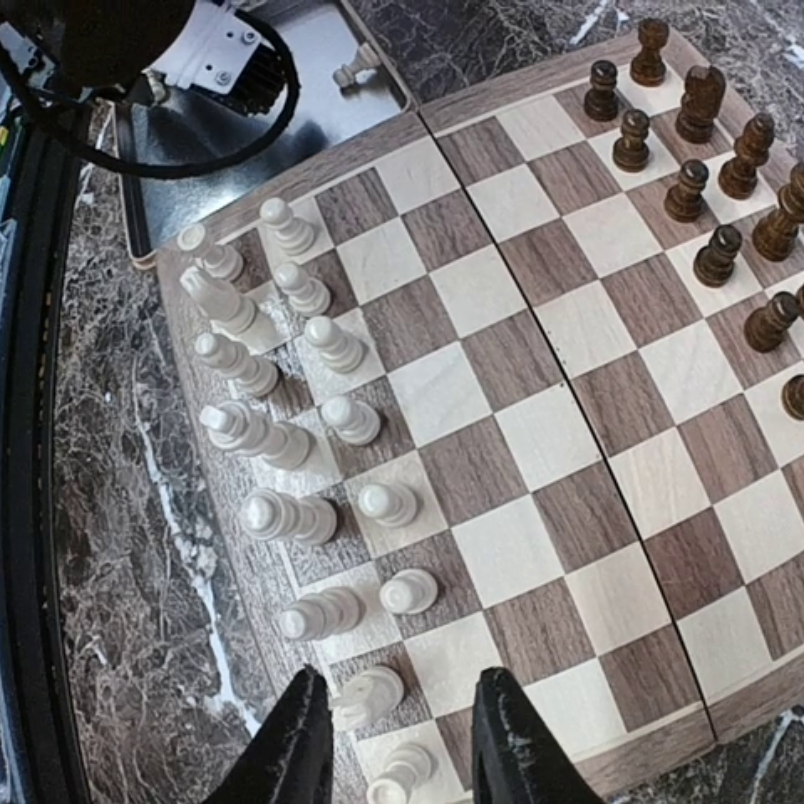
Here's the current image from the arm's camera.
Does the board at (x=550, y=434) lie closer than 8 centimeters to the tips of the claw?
No.

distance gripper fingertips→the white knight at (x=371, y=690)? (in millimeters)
About 75 millimeters.

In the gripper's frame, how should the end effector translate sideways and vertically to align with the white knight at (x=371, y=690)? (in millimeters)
9 millimeters to the left / 60 millimeters down.

